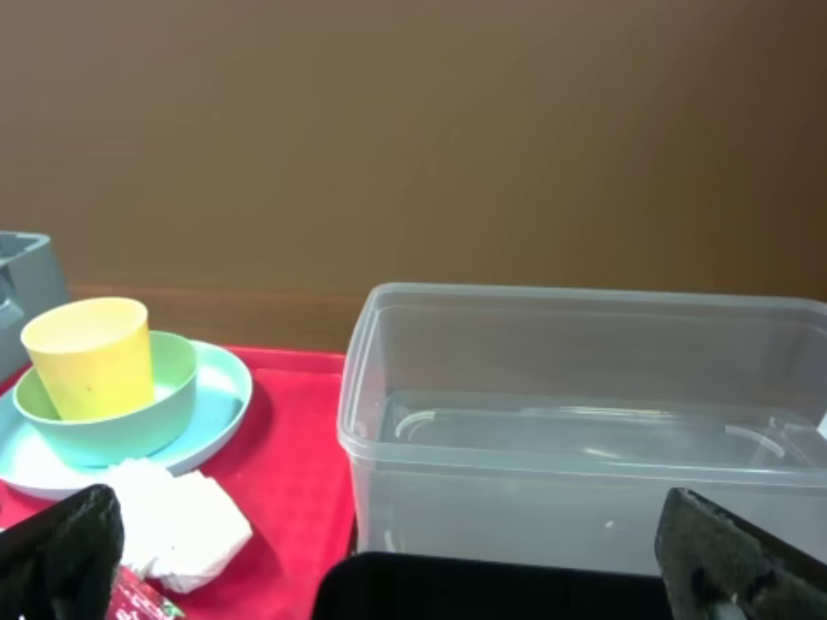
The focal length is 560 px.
Taking depth into account, the bowl at <128, 436> and the plate at <12, 453> are 9.2 cm apart.
The cup at <87, 338> is approximately 6.9 cm in width.
The cup at <87, 338> and the red serving tray at <278, 467> sit about 14.9 cm from each other.
